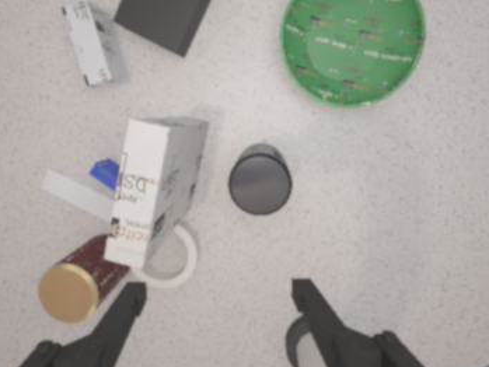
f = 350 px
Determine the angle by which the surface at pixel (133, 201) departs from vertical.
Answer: 90 deg
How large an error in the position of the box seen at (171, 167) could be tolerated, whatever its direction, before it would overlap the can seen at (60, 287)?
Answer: 90 mm
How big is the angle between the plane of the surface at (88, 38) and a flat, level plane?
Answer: 1 deg
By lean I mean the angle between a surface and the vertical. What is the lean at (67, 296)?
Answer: 90 deg
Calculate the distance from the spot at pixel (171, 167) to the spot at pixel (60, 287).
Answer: 220 mm
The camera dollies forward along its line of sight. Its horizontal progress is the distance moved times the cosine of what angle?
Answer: 78 deg
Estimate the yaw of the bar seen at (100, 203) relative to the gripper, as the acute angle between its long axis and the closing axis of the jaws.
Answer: 26 deg
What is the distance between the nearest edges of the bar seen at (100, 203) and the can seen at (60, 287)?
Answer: 15 mm
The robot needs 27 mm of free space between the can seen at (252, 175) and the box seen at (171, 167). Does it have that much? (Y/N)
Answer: Y
